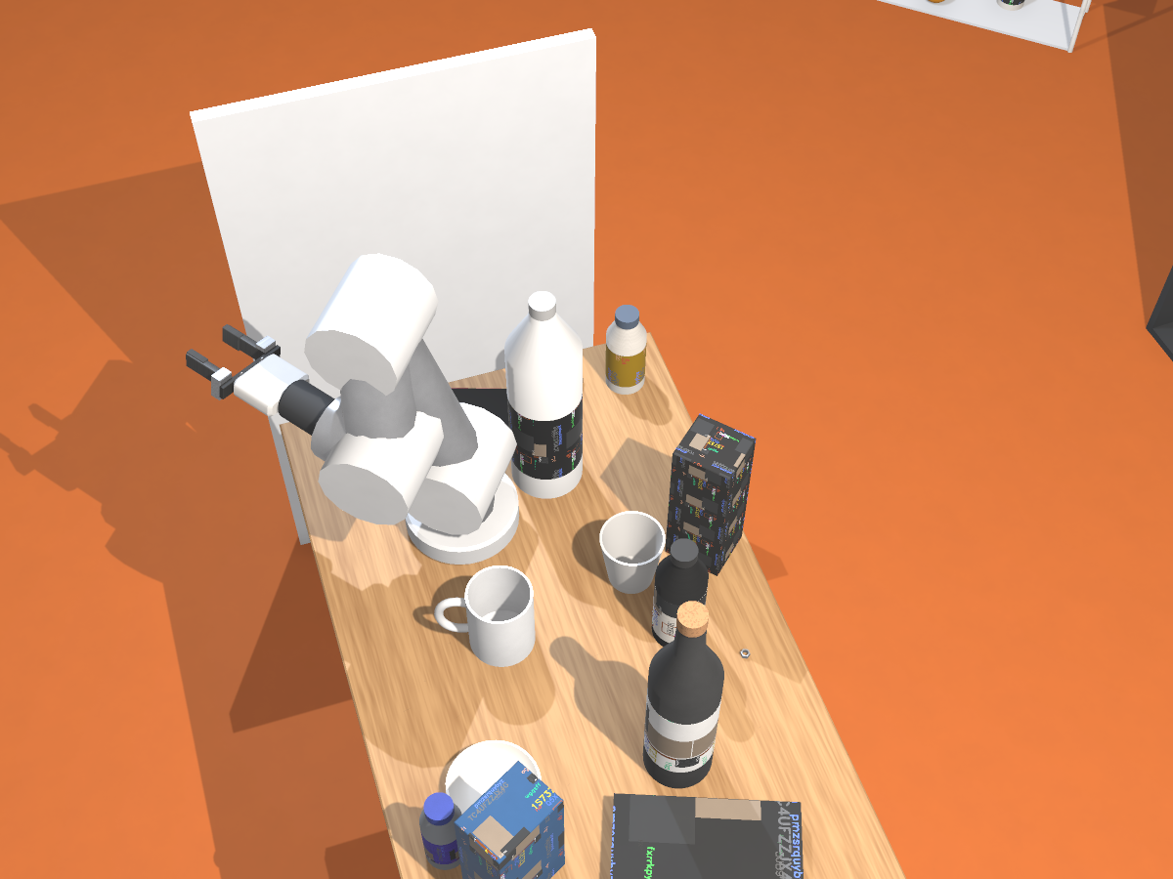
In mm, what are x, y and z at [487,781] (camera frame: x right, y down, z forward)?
(-107, 370, 1706)

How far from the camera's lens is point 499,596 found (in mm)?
1811

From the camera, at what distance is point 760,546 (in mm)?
2680

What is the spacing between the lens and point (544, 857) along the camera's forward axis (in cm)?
158.6

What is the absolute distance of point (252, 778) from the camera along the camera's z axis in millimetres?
2420

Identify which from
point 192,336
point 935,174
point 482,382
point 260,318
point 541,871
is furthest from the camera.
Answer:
point 935,174

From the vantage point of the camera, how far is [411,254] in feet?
7.307

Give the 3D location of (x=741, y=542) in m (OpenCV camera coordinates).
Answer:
(0.186, 0.124, 1.899)

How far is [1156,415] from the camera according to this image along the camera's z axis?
9.359ft

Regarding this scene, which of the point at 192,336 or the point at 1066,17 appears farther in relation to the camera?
the point at 1066,17

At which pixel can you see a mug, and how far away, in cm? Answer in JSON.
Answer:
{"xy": [496, 604], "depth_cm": 182.3}

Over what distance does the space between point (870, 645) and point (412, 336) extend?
1199mm

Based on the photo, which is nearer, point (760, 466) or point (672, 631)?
point (672, 631)

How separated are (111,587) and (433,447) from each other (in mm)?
1117

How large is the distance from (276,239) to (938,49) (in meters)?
1.890

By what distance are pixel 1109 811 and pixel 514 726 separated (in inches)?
43.69

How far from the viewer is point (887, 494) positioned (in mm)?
2745

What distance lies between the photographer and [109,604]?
2608mm
